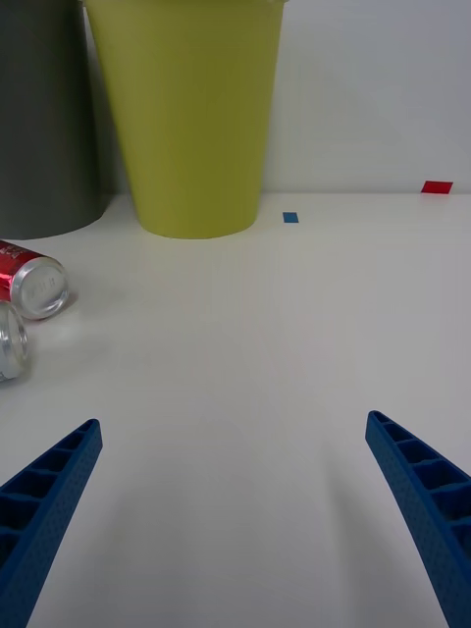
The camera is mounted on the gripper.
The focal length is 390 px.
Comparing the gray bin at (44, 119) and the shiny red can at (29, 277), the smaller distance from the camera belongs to the shiny red can.
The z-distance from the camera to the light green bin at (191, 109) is 36.4 centimeters.
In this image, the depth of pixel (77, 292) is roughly 35.7 centimeters.
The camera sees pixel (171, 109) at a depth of 36.3 centimeters.
